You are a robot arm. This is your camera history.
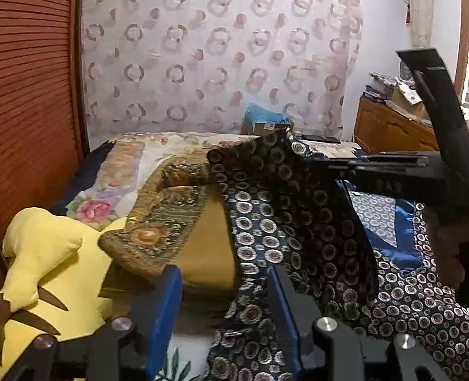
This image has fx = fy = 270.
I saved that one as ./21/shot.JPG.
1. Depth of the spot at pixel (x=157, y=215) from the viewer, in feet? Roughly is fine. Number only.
1
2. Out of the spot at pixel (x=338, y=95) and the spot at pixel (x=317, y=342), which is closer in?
spot at pixel (x=317, y=342)
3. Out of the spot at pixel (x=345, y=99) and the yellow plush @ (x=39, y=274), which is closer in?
yellow plush @ (x=39, y=274)
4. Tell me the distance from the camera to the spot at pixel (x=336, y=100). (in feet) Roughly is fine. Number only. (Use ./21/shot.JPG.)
7
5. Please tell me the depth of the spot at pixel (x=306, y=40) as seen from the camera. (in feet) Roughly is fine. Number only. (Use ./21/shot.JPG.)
6
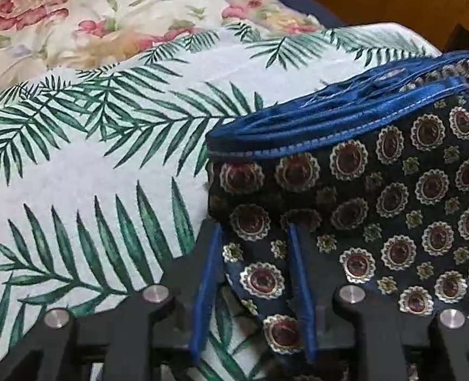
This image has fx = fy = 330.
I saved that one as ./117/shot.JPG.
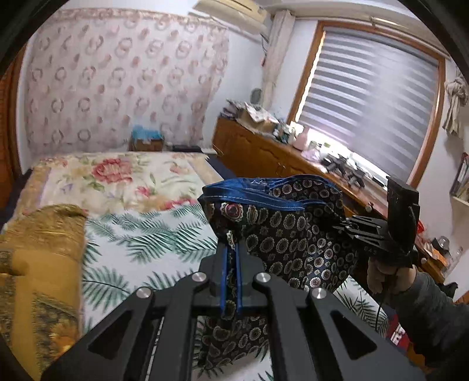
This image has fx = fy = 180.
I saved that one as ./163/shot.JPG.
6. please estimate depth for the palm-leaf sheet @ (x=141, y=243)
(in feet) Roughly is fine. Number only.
1
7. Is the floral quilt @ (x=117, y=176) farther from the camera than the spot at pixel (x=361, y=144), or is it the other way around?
spot at pixel (x=361, y=144)
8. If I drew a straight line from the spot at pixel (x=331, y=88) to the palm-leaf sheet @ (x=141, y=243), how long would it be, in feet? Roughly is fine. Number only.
7
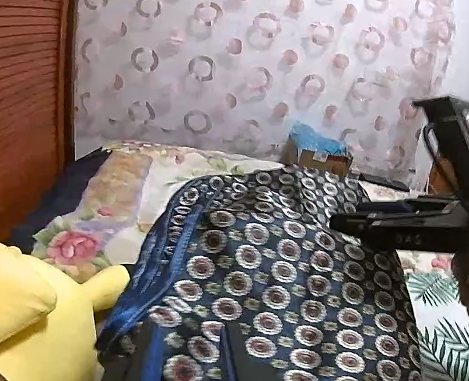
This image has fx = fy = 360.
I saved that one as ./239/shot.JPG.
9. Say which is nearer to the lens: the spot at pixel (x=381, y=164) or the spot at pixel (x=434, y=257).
spot at pixel (x=434, y=257)
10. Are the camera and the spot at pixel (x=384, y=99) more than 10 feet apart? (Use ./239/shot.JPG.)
No.
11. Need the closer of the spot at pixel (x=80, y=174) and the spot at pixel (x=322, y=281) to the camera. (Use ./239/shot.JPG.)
spot at pixel (x=322, y=281)
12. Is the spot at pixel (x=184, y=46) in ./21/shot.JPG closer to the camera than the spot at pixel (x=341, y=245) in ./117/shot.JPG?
No.
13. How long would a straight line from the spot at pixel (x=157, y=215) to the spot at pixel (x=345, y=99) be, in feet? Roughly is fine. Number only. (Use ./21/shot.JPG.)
8
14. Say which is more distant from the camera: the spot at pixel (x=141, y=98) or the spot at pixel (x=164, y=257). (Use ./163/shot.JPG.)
spot at pixel (x=141, y=98)
